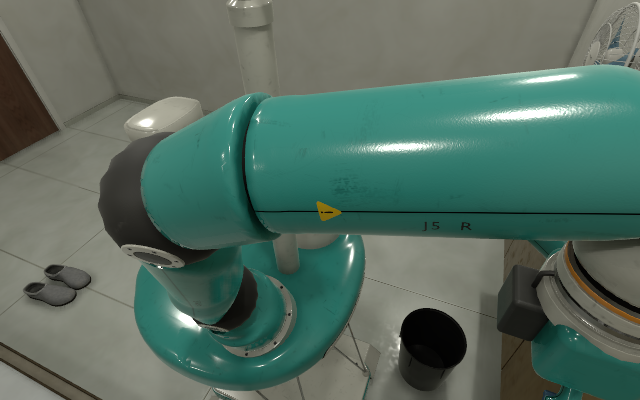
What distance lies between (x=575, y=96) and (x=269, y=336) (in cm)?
58.7

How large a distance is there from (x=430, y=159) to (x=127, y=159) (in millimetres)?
177

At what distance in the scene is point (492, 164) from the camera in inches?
4.78

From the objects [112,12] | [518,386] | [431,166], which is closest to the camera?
[431,166]

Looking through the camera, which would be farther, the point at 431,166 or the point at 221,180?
the point at 221,180

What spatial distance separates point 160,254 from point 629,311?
0.251 metres

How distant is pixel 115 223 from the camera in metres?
0.204

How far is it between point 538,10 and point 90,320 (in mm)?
2794

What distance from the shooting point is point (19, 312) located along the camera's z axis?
5.685ft

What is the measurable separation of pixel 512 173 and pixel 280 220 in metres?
0.096

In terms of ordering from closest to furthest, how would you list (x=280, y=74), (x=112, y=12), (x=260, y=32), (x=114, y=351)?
(x=260, y=32) < (x=114, y=351) < (x=280, y=74) < (x=112, y=12)

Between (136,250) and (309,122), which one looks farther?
(136,250)

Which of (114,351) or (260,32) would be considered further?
(114,351)

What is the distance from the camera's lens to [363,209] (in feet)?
0.470

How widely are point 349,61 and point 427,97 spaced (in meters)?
2.449

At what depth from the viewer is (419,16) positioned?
6.745 feet

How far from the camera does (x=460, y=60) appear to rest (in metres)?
2.120

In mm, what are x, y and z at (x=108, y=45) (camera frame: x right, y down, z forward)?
(-1967, -1437, 3193)

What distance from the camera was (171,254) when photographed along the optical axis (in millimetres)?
213

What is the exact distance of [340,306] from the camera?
0.712 m

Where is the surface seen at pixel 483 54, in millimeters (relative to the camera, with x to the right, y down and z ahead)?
(977, -869, 2051)

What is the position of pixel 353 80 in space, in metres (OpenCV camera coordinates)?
(0.241, -0.861, 2.474)

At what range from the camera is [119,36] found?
10.078 ft
